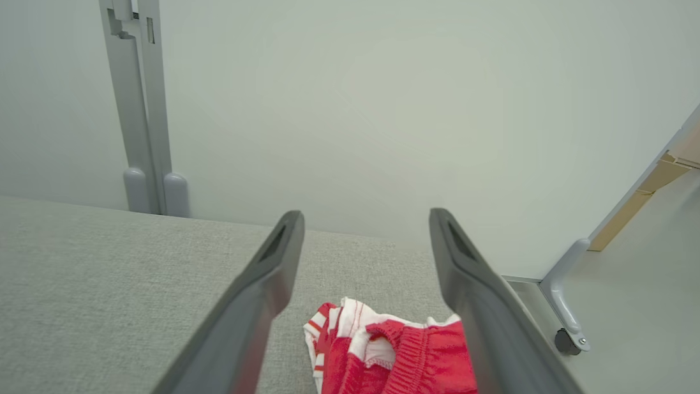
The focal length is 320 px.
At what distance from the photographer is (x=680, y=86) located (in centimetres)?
55.7

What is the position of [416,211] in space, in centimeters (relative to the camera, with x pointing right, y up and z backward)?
(14.6, -3.1, -68.6)

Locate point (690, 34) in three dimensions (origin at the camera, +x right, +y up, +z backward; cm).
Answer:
(59.5, 28.4, -50.3)

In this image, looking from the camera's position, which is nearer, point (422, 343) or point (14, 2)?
point (422, 343)

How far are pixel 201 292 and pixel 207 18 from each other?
1.288ft

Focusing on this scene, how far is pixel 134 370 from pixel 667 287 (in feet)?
5.161

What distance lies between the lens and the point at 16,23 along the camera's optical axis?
16.79 inches

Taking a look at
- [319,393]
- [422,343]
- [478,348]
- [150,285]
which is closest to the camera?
[478,348]

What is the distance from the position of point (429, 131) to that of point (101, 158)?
600 millimetres

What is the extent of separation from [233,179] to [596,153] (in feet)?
2.416

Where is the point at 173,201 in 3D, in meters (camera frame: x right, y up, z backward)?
(-0.350, -0.009, -0.625)

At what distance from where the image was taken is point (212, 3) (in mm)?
438

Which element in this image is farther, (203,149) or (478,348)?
(203,149)

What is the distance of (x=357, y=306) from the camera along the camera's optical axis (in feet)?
0.786

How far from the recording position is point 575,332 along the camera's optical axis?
782mm

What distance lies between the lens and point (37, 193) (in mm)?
586

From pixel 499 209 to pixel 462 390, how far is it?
0.589m

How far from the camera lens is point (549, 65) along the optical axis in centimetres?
52.1

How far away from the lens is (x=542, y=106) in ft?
1.851

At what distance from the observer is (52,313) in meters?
0.221

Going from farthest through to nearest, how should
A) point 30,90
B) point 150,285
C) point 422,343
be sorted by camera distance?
point 30,90 → point 150,285 → point 422,343

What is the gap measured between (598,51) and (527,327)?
65.2 cm

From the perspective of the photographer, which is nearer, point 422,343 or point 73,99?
point 422,343
